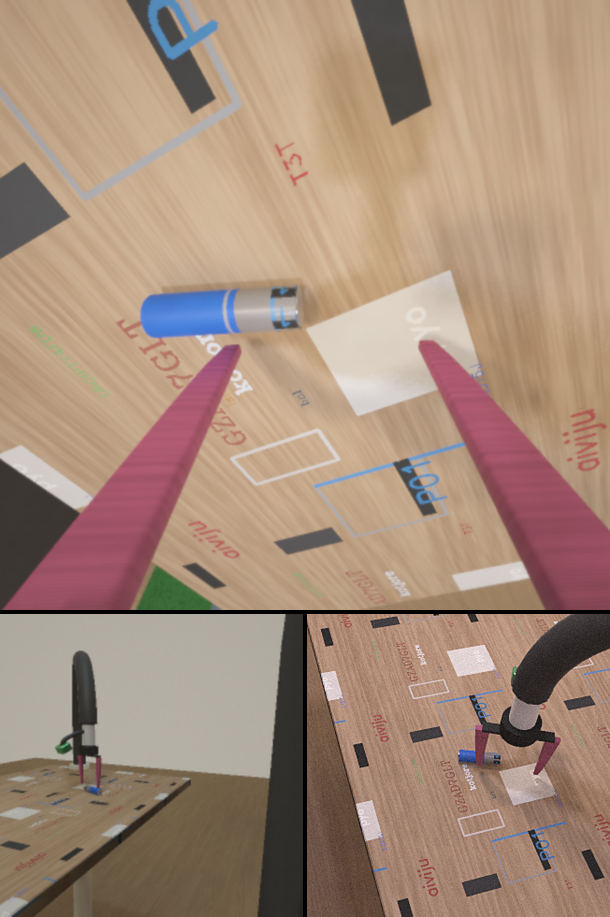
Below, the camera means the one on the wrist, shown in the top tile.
Prompt: Which one is farther, camera-wise: the surface at <66, 179> or the surface at <518, 124>?
Response: the surface at <66, 179>

Prompt: the battery at <223, 312> further from lens than the surface at <515, 398>
Reply YES or NO.
Response: NO

Prompt: If I'm looking through this camera, how far away is the surface at <245, 594>?
Response: 29.7 centimetres

